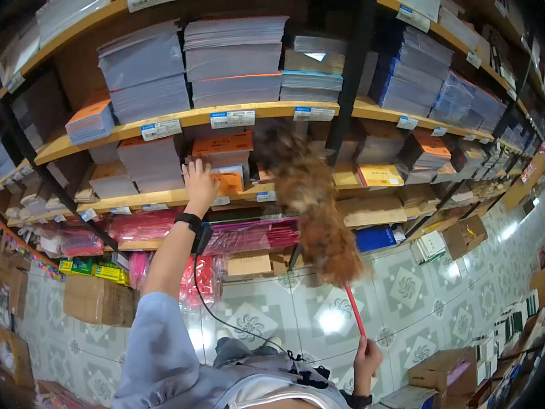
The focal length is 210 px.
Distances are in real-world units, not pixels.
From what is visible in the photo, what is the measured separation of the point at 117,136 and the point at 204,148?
237 millimetres

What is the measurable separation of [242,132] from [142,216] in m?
0.56

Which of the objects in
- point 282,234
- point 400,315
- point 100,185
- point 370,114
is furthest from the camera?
point 400,315

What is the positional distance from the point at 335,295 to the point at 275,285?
16.82 inches

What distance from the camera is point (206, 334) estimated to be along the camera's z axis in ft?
3.63

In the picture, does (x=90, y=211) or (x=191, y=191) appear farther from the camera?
(x=90, y=211)

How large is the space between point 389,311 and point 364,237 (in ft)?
2.52

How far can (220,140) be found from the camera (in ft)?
1.79

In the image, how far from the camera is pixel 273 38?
285 millimetres

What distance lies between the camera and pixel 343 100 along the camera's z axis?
1.335ft

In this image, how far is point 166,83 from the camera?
1.054ft

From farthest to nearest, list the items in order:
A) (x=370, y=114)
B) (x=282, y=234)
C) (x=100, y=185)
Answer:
1. (x=282, y=234)
2. (x=100, y=185)
3. (x=370, y=114)

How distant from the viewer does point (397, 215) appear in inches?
37.26

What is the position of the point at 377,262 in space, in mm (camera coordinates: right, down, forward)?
(791, 431, 1399)

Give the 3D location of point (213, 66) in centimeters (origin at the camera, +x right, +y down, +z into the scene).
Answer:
(-10.6, -25.6, 31.6)

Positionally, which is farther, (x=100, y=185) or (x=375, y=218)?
(x=375, y=218)

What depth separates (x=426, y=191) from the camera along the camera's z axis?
936 millimetres

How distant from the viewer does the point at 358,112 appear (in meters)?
0.43

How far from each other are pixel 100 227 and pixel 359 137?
3.723 ft

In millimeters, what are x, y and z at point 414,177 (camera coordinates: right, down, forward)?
(527, -98, 647)

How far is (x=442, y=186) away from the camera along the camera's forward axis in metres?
0.95

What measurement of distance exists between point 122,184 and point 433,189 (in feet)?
4.78
